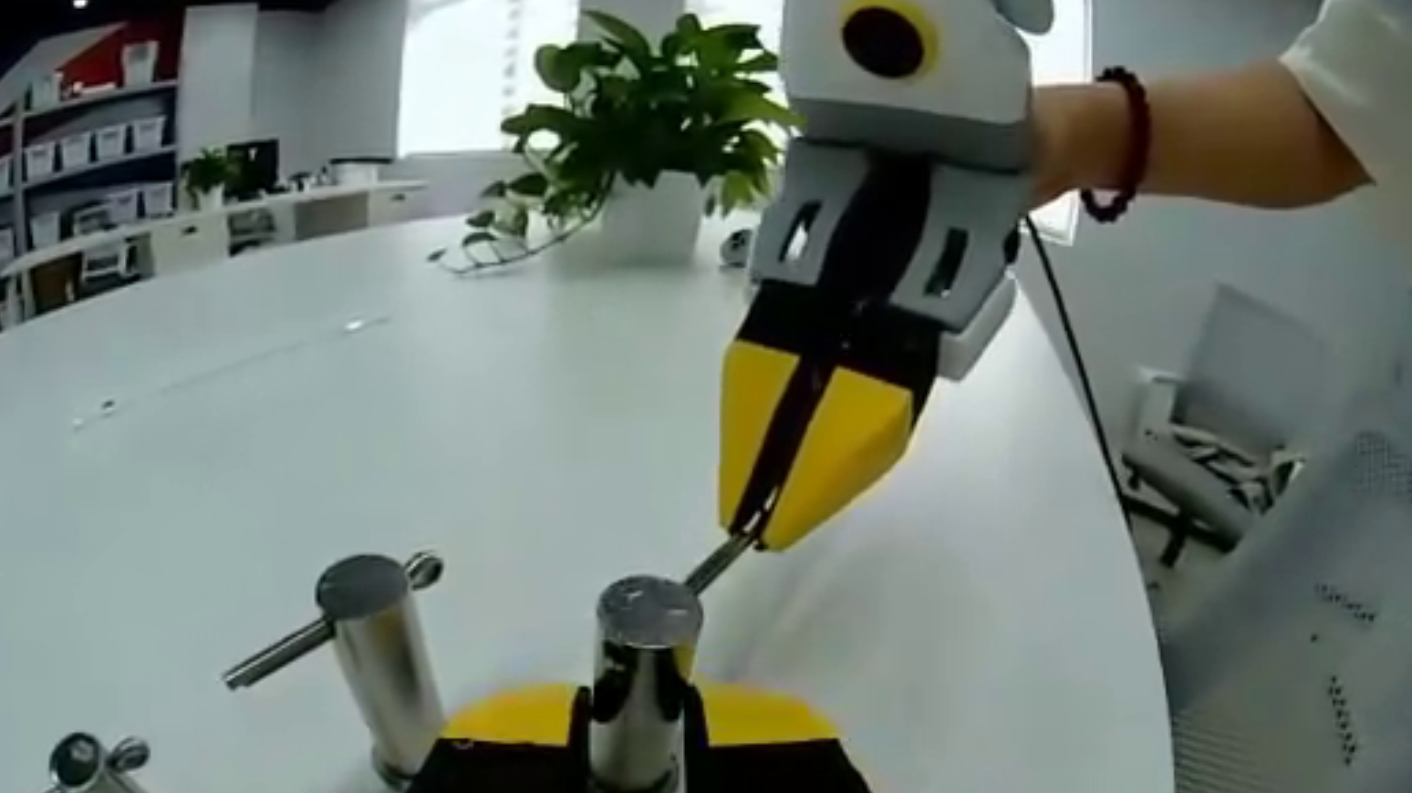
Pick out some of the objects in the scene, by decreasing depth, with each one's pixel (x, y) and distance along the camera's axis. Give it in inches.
- green potted plant: [206, 176], 92.6 in
- green potted plant: [644, 140], 26.1 in

